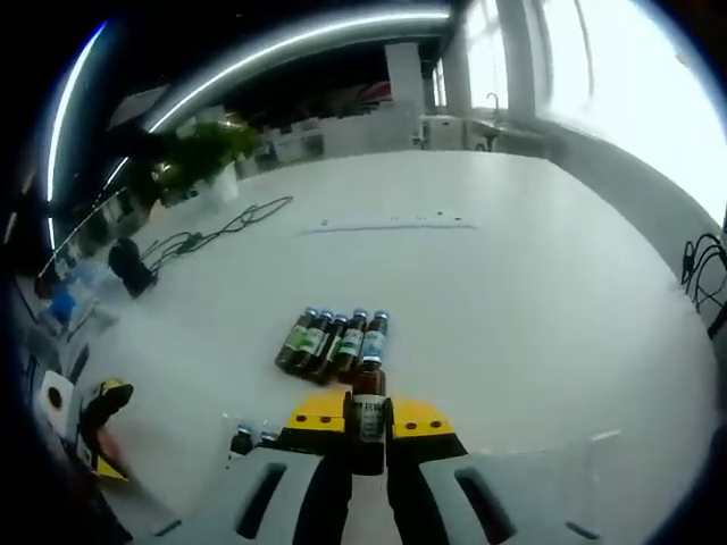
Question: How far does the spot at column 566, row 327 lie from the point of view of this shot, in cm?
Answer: approximately 19.0 centimeters

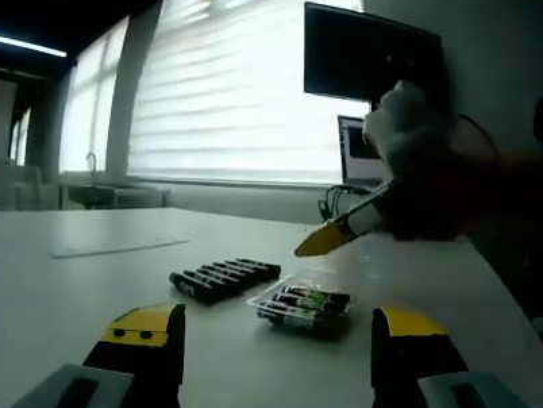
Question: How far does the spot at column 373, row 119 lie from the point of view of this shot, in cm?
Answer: approximately 26.2 centimeters

